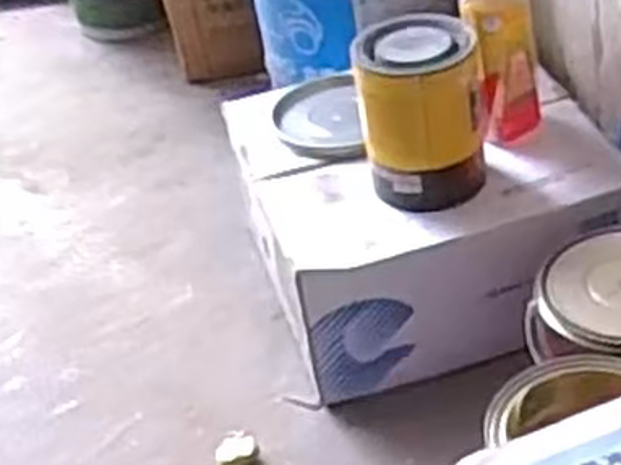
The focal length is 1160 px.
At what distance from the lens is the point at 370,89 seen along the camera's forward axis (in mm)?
1045

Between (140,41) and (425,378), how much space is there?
2.918 ft

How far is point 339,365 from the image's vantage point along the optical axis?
1099mm

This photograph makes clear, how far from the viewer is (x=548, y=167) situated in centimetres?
111.3

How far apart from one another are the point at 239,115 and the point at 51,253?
1.010 ft

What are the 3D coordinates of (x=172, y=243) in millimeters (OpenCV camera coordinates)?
(-159, 15, 1386)

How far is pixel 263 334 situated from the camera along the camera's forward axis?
123.9cm

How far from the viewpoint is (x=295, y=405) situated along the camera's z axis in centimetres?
112.4

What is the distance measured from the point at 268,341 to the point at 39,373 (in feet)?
0.78

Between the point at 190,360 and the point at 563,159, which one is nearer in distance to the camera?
the point at 563,159

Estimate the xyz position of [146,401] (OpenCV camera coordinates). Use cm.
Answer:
(-16.5, 17.2, 119.3)

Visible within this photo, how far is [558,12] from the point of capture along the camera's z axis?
127.2cm

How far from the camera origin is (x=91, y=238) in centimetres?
141.8

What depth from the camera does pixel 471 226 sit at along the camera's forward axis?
1061 millimetres

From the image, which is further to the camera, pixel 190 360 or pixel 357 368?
pixel 190 360

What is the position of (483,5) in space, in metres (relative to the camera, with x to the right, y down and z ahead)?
(0.162, -0.210, 1.084)

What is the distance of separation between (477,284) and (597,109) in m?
0.27

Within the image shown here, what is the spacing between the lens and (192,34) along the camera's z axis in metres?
1.64

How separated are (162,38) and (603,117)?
2.644ft

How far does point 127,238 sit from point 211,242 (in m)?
0.11
